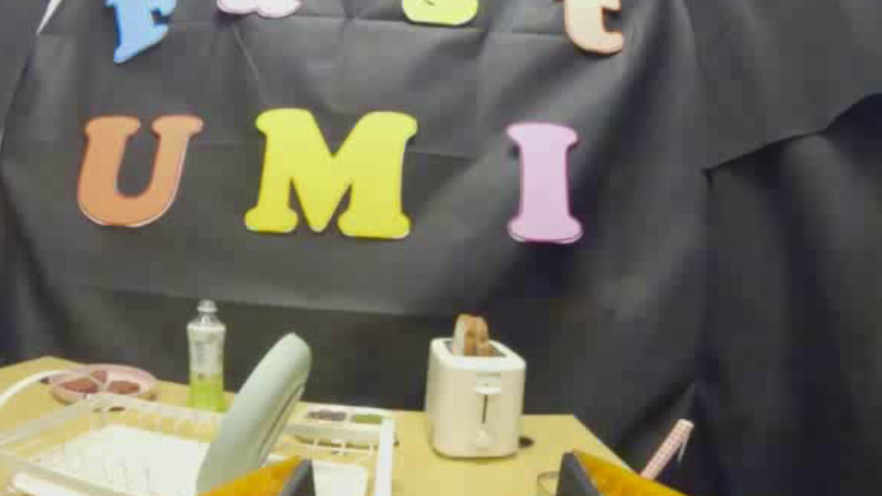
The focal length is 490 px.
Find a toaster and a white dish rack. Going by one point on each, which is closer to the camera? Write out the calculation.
Toaster: at (475, 398), depth ≈ 65.4 cm
White dish rack: at (64, 458), depth ≈ 39.1 cm
Compare the depths: 39.1 < 65.4
Closer: white dish rack
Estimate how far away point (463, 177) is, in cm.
101.9
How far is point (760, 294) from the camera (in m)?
0.790
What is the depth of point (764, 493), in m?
0.642
